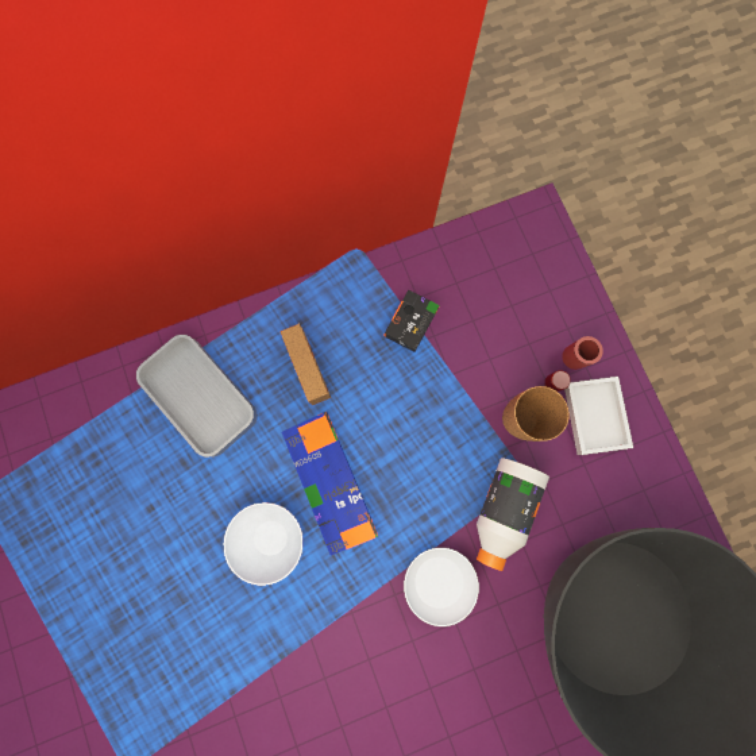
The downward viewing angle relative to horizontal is 81 degrees.
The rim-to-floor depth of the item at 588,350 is 3.8cm.
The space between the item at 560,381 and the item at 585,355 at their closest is 1.5cm.
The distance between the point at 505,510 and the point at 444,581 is 11.3cm.
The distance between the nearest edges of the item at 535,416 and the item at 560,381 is 2.6cm.
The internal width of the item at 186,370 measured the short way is 7.5cm.
